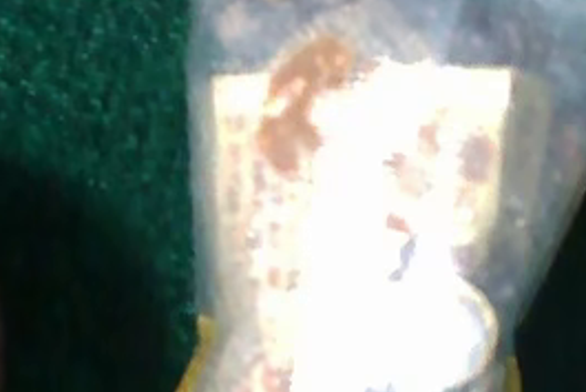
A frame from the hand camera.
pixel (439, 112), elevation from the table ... 3.6 cm.
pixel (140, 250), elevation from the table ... 0.0 cm.
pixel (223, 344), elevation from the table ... 2.9 cm.
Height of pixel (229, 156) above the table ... 3.2 cm.
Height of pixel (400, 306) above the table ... 3.6 cm.
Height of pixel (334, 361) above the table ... 3.5 cm.
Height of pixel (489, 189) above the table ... 3.5 cm.
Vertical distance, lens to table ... 15.5 cm.
